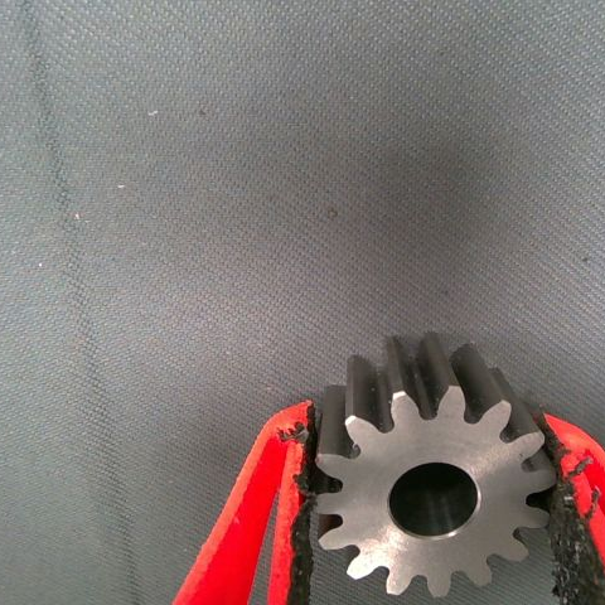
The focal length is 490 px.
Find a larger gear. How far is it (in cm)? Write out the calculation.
Position in the image: (431, 444)
Edges: (320, 468), (548, 461)
Size in pixels = √((548 - 320)² + (468 - 461)²) = 228 px
Actual size ≈ 3.8 cm
Distance from the camera = focal length × actual size / size in pixels = 490 × 3.8 / 228 = 8.2 cm
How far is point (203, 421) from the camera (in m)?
0.103
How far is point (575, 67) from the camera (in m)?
0.089
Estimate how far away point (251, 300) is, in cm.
9.6
